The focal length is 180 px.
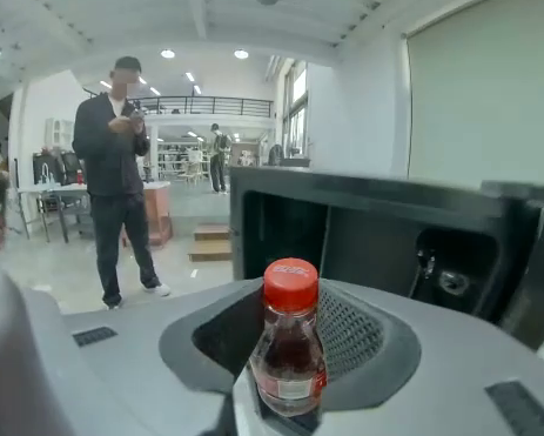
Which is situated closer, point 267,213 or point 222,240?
point 267,213

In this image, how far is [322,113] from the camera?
8.951 feet

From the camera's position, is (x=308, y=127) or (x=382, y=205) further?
(x=308, y=127)

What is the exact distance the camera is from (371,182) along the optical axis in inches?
5.73

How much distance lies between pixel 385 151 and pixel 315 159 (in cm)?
179.4

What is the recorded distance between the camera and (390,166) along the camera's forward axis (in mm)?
1478

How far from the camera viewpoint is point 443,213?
0.107 m

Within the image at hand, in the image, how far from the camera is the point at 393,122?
1.348m

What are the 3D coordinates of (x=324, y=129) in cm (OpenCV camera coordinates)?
(90.2, -152.5, 273.4)

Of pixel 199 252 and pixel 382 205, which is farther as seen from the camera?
pixel 199 252

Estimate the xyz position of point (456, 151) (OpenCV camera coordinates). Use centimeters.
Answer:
(151.1, -50.8, 93.4)

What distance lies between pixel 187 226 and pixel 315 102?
10.392 ft

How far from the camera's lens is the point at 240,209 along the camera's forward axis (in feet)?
0.936

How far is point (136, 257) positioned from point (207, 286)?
62.7cm

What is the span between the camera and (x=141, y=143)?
3.303 feet

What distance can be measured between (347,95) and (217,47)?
195.1 cm

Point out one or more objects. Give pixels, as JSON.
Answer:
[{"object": "bottle", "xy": [290, 350]}]

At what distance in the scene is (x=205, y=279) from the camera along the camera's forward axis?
1627 millimetres
